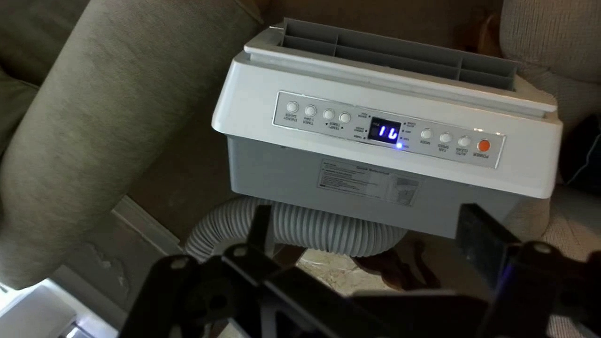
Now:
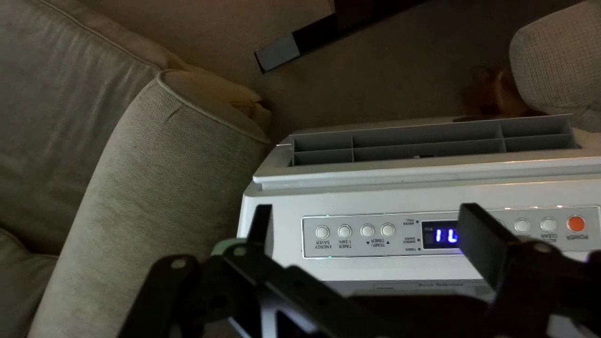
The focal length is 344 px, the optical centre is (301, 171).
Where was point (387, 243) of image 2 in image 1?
[341, 127]
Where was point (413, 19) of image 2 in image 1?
out of view
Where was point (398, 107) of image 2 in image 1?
[392, 26]
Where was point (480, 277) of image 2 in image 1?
[402, 169]
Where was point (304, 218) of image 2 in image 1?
[280, 92]
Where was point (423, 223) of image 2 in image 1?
[373, 119]
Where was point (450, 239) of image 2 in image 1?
[390, 136]
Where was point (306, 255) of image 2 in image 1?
[275, 122]
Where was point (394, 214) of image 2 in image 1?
[353, 106]
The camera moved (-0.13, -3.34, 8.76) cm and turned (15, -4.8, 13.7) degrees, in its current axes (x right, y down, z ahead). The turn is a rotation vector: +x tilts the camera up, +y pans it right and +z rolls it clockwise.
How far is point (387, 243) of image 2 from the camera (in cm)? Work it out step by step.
Match in image 1: (341, 127)
Lens distortion: small
Corrected for the turn = (341, 127) rotated by (-15, 4.8, -13.7) degrees = (369, 205)
Shift in y = 205 - 243 = -38 px
Pixels from centre = 205 - 171 = 34 px
Depth = (focal length * move down - pixels from centre * move ahead) / shift = (344 * (-3.34) - 34 * 8.76) / (-38) = (-1148.96 - 297.84) / (-38) = -1446.8 / (-38) = 38.1 cm
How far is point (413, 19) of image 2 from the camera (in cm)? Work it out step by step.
Match in image 1: out of view, so can't triangulate
Estimated depth: about 109.0 cm
